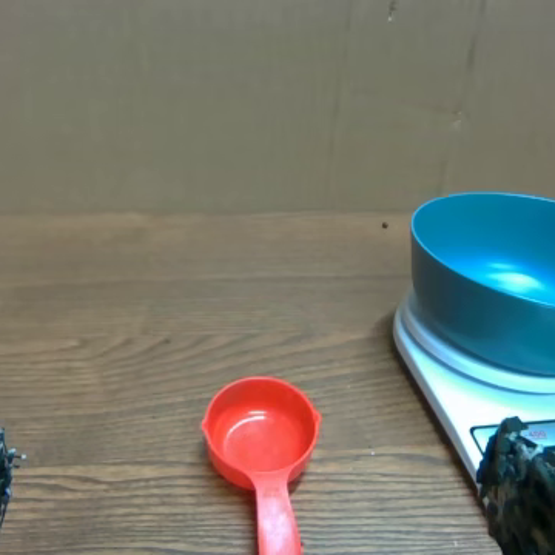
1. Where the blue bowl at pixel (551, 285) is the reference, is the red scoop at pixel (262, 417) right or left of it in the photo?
left
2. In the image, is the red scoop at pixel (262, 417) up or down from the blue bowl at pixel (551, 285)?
down
